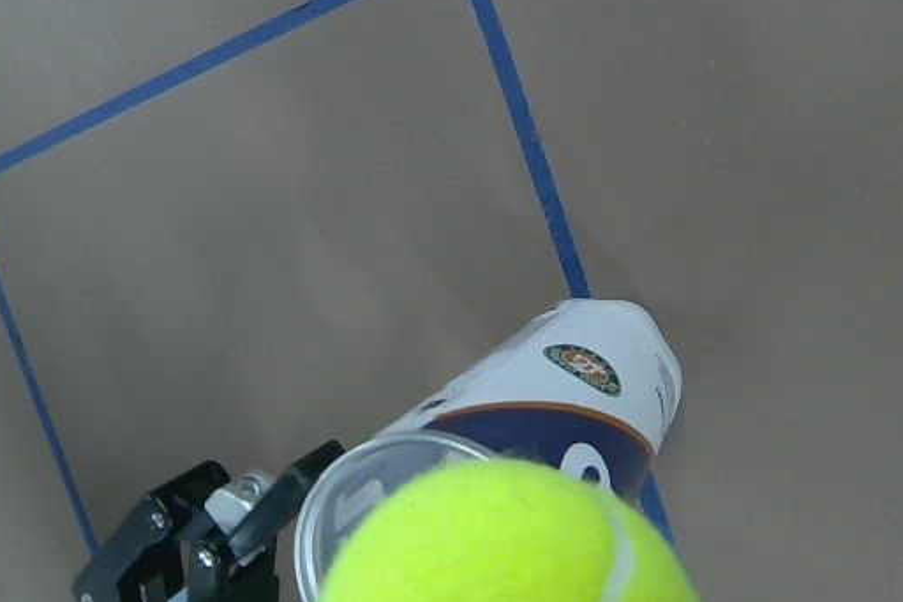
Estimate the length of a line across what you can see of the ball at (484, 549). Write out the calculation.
Physical size ≈ 5.8 cm
Opposite edges: (341, 549), (669, 549)
Size in pixels = 669 - 341 = 328 px
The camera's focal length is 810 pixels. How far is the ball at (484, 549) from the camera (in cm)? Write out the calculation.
Distance from the camera = focal length × physical size / size in pixels = 810 × 5.8 / 328 = 14.3 cm
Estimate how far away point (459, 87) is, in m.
0.407
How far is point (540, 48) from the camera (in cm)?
38.7
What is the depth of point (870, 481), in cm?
36.1
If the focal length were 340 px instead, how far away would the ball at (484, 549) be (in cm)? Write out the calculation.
Distance from the camera = focal length × physical size / size in pixels = 340 × 5.8 / 328 = 6.0 cm
